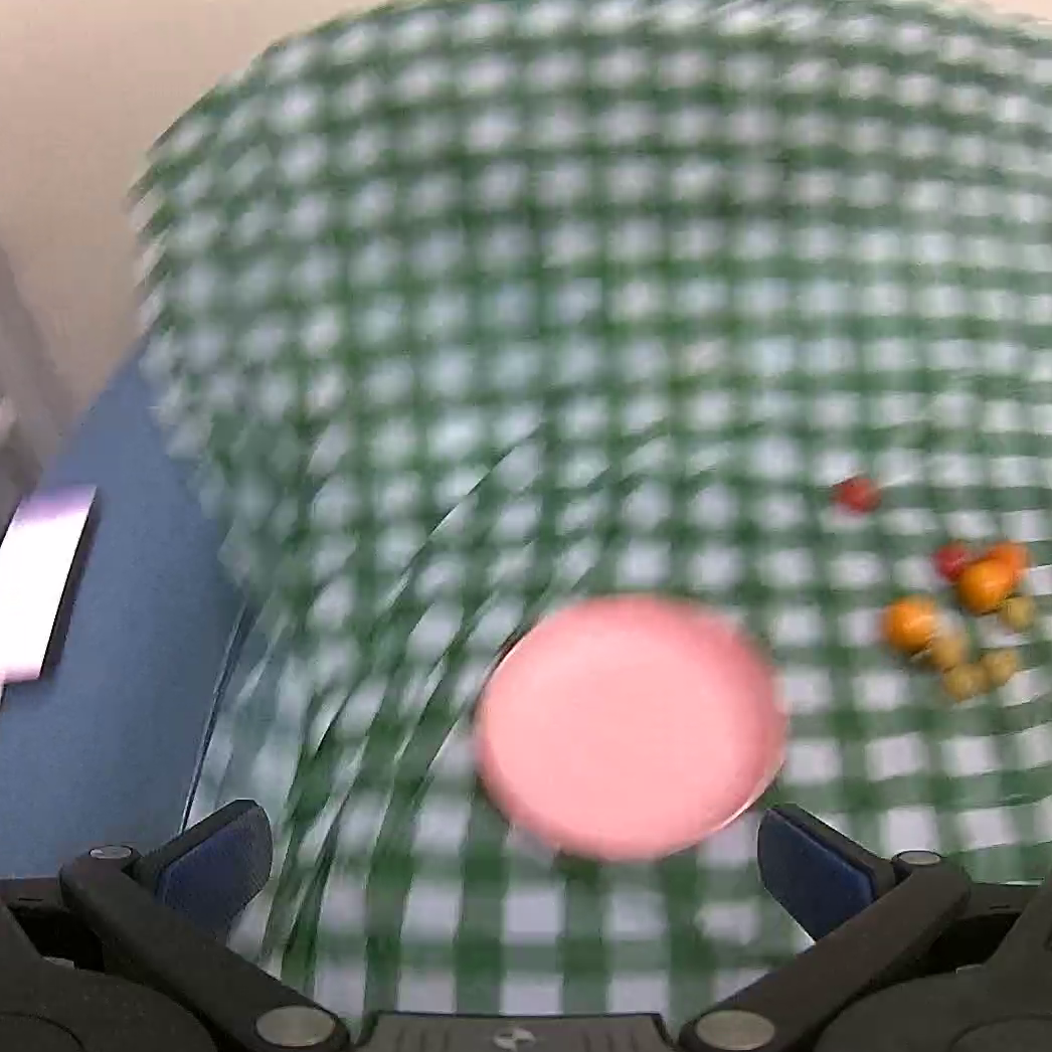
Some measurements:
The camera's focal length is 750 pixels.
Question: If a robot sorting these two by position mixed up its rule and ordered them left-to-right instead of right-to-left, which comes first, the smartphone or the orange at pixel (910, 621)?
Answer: The smartphone.

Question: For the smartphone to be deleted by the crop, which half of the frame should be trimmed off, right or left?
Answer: Left.

